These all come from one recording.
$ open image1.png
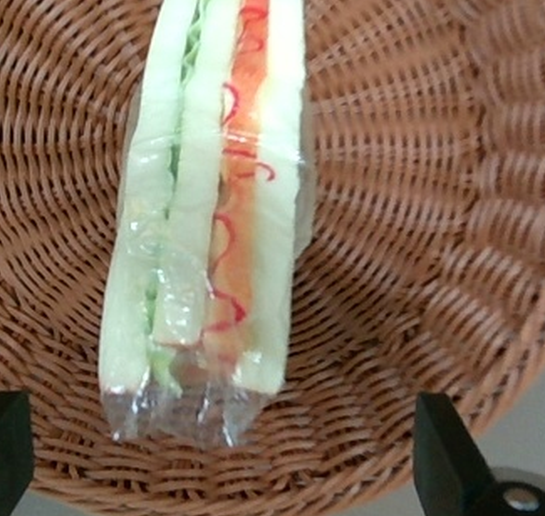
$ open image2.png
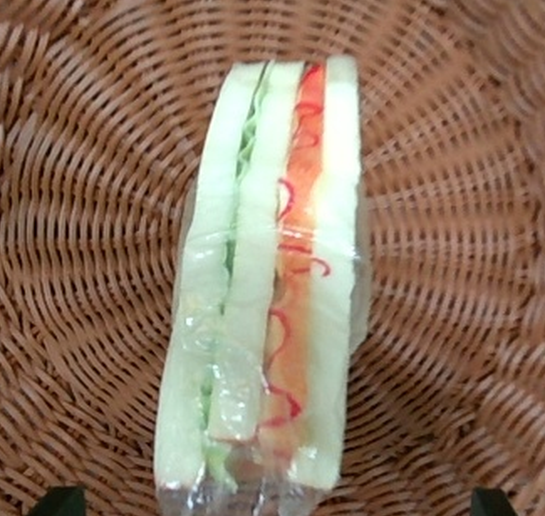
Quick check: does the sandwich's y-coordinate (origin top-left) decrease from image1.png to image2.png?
No.
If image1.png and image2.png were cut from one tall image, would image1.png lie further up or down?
Down.
